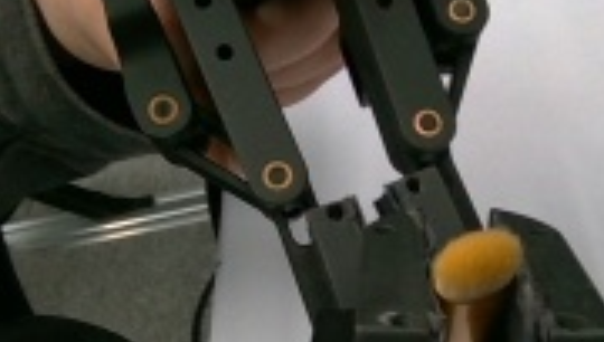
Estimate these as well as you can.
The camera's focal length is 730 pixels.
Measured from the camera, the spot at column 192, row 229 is 51 inches away.
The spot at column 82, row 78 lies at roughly 11 inches from the camera.
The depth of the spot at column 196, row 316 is 45 inches.
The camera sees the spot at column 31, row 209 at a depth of 59 inches.
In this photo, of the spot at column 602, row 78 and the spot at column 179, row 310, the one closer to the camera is the spot at column 602, row 78.
